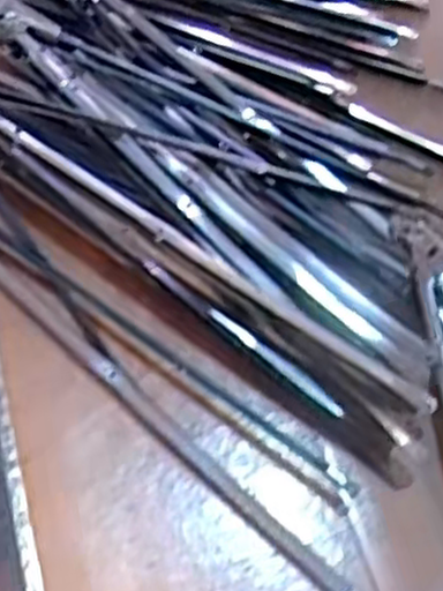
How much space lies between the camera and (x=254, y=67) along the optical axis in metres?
0.315

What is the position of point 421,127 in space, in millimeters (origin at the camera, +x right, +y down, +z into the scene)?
(73, -61, 315)

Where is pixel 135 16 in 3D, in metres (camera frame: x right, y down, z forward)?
(-0.031, -0.100, 0.308)

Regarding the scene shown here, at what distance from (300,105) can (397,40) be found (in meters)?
0.057

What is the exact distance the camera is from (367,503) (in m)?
0.249

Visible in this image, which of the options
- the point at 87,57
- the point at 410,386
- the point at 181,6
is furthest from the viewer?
the point at 181,6

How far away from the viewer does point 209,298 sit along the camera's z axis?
269 mm

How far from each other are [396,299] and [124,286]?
83mm

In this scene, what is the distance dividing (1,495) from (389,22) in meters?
0.226

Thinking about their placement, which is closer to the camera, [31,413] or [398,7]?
[31,413]

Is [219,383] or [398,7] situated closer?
[219,383]

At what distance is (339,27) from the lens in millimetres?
331

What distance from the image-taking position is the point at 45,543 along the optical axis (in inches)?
9.52

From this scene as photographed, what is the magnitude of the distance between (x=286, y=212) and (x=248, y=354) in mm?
46

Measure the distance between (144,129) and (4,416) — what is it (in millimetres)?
97

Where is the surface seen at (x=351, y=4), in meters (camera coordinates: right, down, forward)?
(0.052, -0.116, 0.339)

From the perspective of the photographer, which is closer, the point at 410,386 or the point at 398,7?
the point at 410,386

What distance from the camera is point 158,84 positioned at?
0.961 ft

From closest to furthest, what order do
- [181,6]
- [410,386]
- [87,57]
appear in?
[410,386]
[87,57]
[181,6]

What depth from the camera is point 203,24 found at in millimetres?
322

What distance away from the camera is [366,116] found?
313 mm

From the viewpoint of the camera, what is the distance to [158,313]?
27.1 cm

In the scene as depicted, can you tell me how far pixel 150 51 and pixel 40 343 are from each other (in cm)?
11.1
